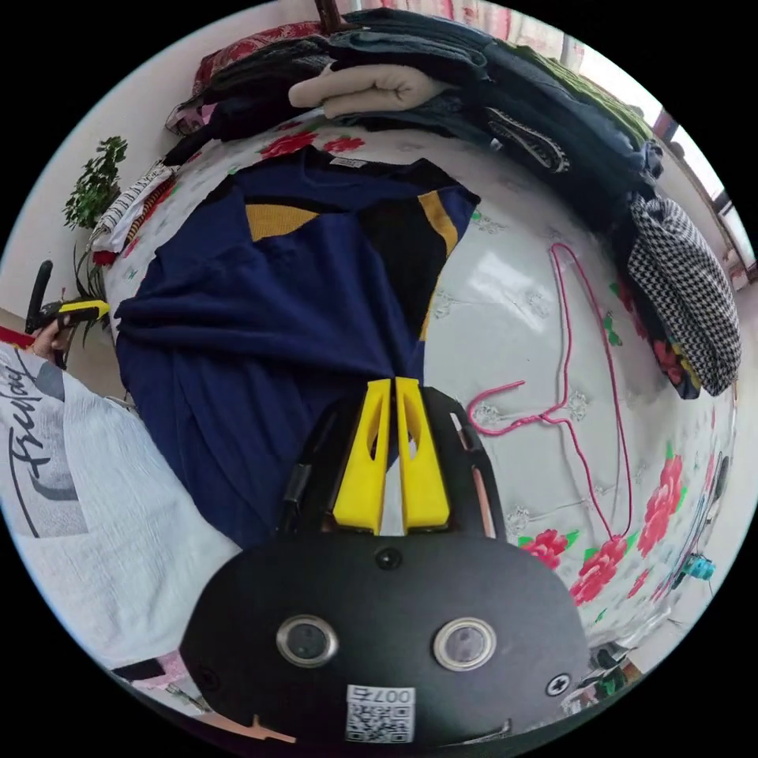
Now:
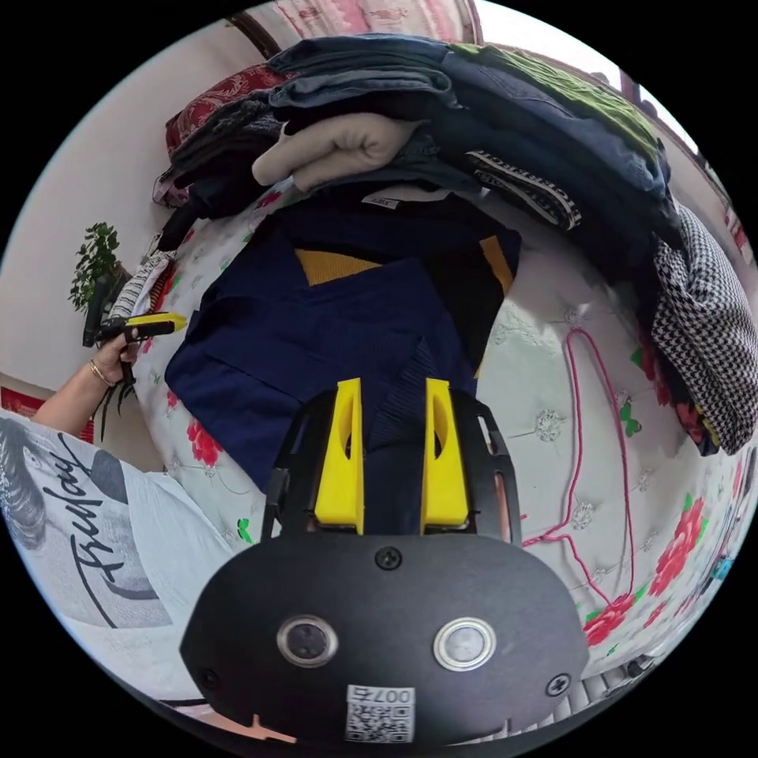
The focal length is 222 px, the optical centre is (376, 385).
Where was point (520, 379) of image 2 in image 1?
[509, 261]
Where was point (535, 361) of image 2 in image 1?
[523, 253]
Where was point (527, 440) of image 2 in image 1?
[518, 310]
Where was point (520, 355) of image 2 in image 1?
[509, 246]
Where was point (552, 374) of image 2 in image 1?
[538, 267]
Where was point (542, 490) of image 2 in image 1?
[536, 363]
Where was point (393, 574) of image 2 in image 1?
on the gripper
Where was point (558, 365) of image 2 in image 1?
[543, 263]
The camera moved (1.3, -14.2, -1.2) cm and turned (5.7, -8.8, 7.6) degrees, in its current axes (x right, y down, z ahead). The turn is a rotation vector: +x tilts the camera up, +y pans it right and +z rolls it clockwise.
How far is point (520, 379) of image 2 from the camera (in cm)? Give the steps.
In image 1: (509, 261)
Lens distortion: too large to triangulate
Depth ≈ 21.5 cm
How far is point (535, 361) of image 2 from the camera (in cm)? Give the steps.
In image 1: (523, 253)
Lens distortion: too large to triangulate
Depth ≈ 21.3 cm
